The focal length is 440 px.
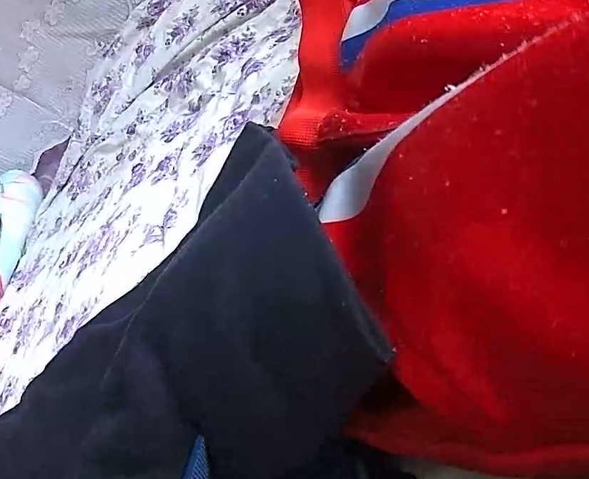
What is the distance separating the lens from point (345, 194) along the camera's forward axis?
4.69 inches

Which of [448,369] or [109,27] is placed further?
[109,27]

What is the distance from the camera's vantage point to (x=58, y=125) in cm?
73.4

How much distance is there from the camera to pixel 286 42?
37.1cm

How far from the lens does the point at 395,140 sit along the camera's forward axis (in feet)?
0.321

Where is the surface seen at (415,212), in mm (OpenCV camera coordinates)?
(22, -5, 78)

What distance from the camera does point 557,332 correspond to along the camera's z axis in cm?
4.8

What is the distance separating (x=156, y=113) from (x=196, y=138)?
0.738ft

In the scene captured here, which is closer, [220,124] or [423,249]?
[423,249]

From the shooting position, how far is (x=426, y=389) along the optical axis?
6.8 cm

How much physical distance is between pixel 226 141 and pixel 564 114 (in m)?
0.273

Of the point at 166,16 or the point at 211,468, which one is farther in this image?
the point at 166,16

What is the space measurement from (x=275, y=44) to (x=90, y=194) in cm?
34.6

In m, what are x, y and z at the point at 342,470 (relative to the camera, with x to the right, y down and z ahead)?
(0.011, 0.052, 0.091)

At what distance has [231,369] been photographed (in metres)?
0.100

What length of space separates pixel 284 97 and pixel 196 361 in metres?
0.220

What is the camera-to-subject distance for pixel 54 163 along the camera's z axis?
2.544ft

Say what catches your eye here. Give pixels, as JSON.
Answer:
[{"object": "bed", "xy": [160, 126]}]
